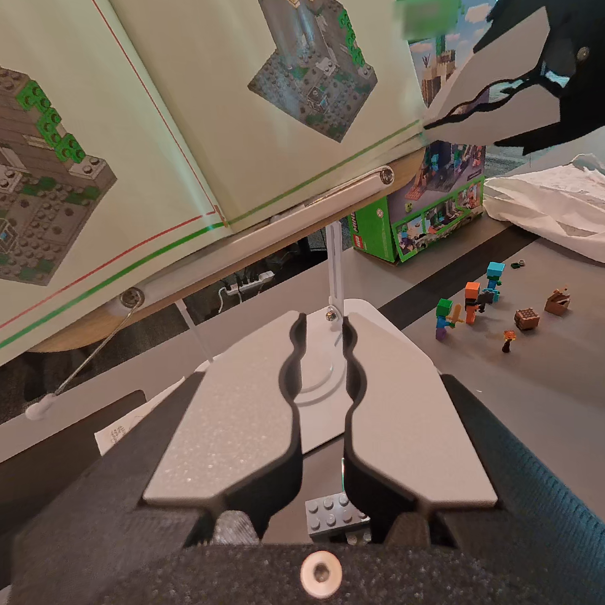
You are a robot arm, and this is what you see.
3D dist the open instruction booklet seen at (186, 68) to the grey studded plate seen at (330, 513): 10 inches
the green set box seen at (417, 220) vs the grey studded plate seen at (330, 513) nearer: The grey studded plate
point (11, 356) camera depth: 7 inches
more remote of point (127, 36) and point (600, 320): Point (600, 320)
the open instruction booklet seen at (186, 68) z distance from camera: 8 inches
distance from camera to point (512, 74): 9 inches
